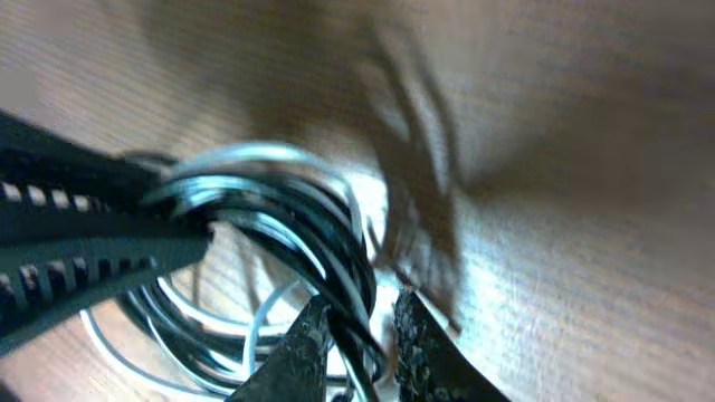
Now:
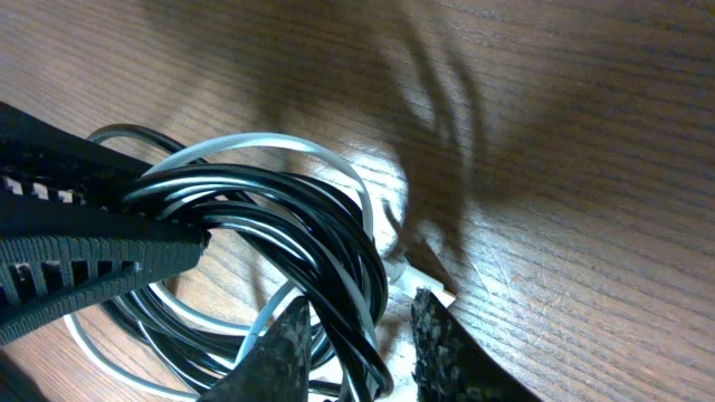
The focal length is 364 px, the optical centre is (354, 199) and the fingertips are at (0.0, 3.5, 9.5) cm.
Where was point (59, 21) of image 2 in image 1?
[66, 53]
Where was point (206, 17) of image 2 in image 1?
[205, 56]
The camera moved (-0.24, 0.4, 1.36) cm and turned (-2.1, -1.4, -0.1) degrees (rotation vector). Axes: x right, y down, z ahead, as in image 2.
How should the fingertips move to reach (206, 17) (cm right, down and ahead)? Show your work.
Match in image 1: (205, 56)
Lens distortion: small
Corrected for the turn = (205, 56) rotated by (2.1, 1.4, 0.1) degrees = (213, 42)
Parallax in y = 42 - 17 = 25 px
Pixels from centre = 42 - 199 = -157 px
Depth = (focal length · move down - pixels from centre · move ahead) / parallax = (364 · 0.4 - (-157) · 1.36) / 25 = (145.6 - (-213.52)) / 25 = 359.12 / 25 = 14.4 cm
Right of the camera = (x - centre x) · depth / focal length = (206 - 354) · 14.4 / 364 = -5.9 cm
Down from the camera = (y - centre y) · depth / focal length = (17 - 199) · 14.4 / 364 = -7.2 cm
From the fingertips = (right, down, depth) - fingertips = (-5.9, -7.2, 14.4) - (0.0, 3.5, 9.5) = (-5.9, -10.7, 4.9) cm
Would the fingertips close on that exact spot? no
